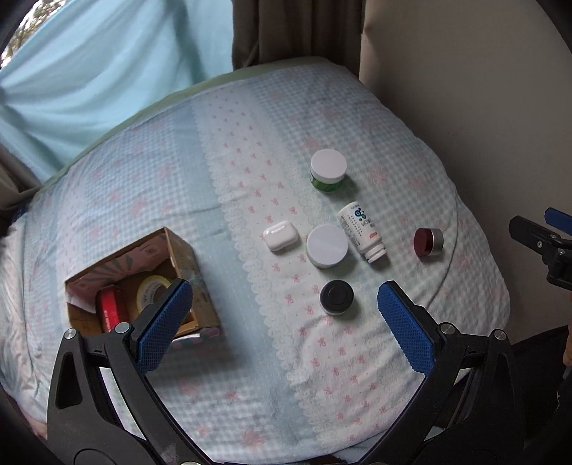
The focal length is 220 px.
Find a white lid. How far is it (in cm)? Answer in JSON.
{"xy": [328, 165], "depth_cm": 39.4}
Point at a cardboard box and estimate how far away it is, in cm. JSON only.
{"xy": [161, 252], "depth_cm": 35.8}
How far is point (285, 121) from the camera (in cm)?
50.8
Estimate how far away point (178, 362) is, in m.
0.307
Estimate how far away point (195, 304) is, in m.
0.278
